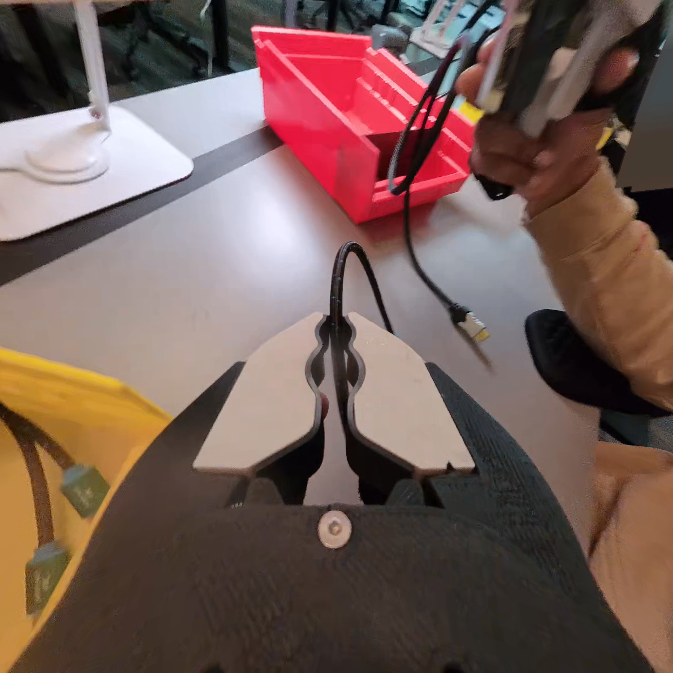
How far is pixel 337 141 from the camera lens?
1.132ft

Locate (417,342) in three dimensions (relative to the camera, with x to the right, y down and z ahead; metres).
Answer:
(0.094, 0.007, 0.327)

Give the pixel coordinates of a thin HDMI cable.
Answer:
(342, 265)

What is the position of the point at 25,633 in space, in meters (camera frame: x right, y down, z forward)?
(-0.172, 0.164, 0.156)

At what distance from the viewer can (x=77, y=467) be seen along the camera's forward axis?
181 millimetres

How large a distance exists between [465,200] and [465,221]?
62mm

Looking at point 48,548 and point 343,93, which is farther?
point 343,93

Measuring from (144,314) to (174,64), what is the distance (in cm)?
241.8

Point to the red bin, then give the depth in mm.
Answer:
[320, 109], 343 mm

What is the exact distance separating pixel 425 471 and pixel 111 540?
2.46 inches

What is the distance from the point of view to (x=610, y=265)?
0.283 m

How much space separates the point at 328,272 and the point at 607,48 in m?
0.259

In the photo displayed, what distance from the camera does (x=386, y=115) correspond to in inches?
19.37

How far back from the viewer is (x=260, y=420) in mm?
75

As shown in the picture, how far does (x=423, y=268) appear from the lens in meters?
0.389

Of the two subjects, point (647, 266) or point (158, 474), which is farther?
point (647, 266)

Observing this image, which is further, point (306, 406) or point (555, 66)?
point (555, 66)

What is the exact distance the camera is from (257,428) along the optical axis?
0.238 feet

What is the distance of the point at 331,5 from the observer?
237.7cm
